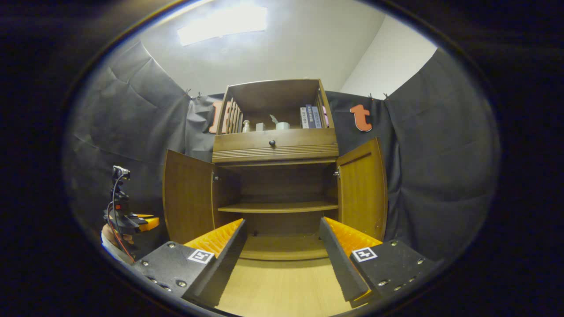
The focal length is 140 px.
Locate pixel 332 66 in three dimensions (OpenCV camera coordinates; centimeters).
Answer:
(68.2, -148.4, 143.3)

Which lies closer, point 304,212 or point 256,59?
point 304,212

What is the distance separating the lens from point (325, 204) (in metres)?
0.53

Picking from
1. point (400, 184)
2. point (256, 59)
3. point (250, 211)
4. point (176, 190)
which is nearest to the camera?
point (176, 190)

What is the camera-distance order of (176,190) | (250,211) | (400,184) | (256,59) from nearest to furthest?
(176,190), (250,211), (400,184), (256,59)

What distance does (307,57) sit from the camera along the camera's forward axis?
1300 mm

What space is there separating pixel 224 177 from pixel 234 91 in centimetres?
50.5

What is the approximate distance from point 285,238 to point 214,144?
0.66m

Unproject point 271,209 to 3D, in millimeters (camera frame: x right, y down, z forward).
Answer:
(-42, 205, 509)

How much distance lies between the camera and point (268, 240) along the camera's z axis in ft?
2.21

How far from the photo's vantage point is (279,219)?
0.75 m

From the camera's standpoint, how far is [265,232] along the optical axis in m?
0.73

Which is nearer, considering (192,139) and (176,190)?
(176,190)

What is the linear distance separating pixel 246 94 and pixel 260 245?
3.014 ft

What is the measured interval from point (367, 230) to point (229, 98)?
0.89 m

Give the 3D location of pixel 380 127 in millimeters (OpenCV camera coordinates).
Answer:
(697, -278, 801)

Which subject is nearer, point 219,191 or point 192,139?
point 219,191

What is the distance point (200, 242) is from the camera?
0.266 feet

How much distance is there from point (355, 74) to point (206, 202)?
84.87 inches

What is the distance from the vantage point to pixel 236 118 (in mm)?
750

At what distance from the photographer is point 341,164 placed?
0.46m

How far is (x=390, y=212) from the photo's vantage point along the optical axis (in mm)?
665

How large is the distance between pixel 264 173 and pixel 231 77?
1623mm
